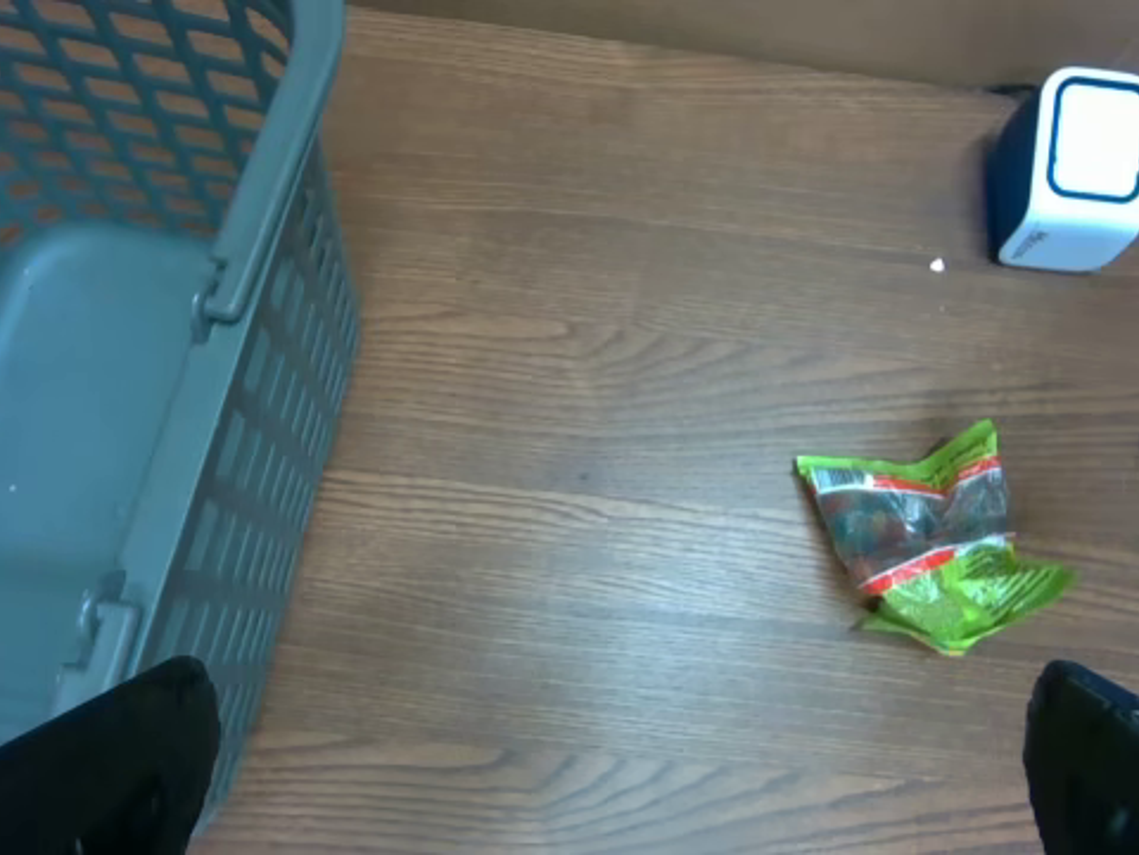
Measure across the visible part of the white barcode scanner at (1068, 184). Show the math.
Real size ≈ 14.1 cm
Opposite edges: (1059, 268), (1081, 68)
Apparent size = √((1081 - 1059)² + (268 - 68)²) = 201 px
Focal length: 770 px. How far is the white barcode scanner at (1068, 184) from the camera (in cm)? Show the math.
Depth = focal length × real size / apparent size = 770 × 14.1 / 201 = 54.0 cm
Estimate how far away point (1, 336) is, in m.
0.511
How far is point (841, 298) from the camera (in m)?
0.579
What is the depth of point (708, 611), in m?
0.506
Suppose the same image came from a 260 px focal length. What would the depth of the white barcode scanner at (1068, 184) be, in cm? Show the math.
Depth = focal length × real size / apparent size = 260 × 14.1 / 201 = 18.2 cm
